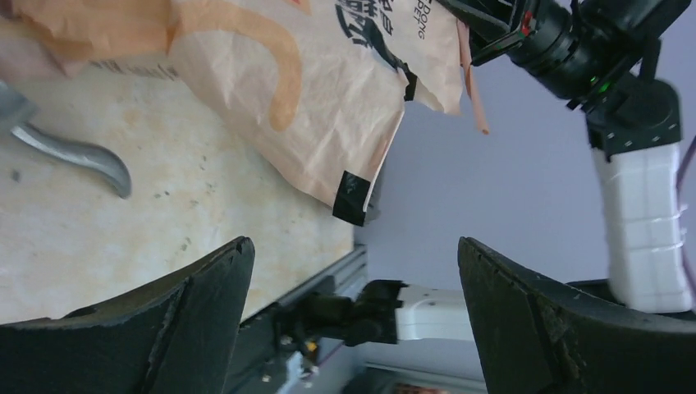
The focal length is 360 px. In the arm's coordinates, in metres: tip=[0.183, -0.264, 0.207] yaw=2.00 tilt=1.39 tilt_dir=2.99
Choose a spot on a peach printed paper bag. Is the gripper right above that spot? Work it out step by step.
Peach printed paper bag: at (313, 82)
Where the gripper would land: (43, 237)
Offset right in the image ≈ 0.008 m
Offset up in the image ≈ 0.077 m
Image right, in the arm's axes = (cos(yaw), sin(yaw)) = (cos(2.00), sin(2.00)) = (-0.416, 0.909)
Image up, in the arm's axes = (-sin(yaw), cos(yaw)) = (-0.909, -0.416)
Move = offset right × image right + offset up × image up = 0.008 × (-0.416, 0.909) + 0.077 × (-0.909, -0.416) = (-0.073, -0.025) m
Target = tip + move = (0.183, -0.264) + (-0.073, -0.025) = (0.110, -0.289) m
Length of the move = √((-0.073)² + (-0.025)²) = 0.077 m
Lined up (within 0.02 m)? 0.077 ≥ 0.02, so no
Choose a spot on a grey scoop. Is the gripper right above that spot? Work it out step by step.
Grey scoop: at (74, 156)
Where the gripper would land: (43, 237)
Offset right in the image ≈ 0.005 m
Offset up in the image ≈ 0.049 m
Image right, in the arm's axes = (cos(yaw), sin(yaw)) = (cos(2.00), sin(2.00)) = (-0.416, 0.909)
Image up, in the arm's axes = (-sin(yaw), cos(yaw)) = (-0.909, -0.416)
Move = offset right × image right + offset up × image up = 0.005 × (-0.416, 0.909) + 0.049 × (-0.909, -0.416) = (-0.047, -0.016) m
Target = tip + move = (0.183, -0.264) + (-0.047, -0.016) = (0.136, -0.280) m
Length of the move = √((-0.047)² + (-0.016)²) = 0.050 m
Lined up (within 0.02 m)? 0.050 ≥ 0.02, so no
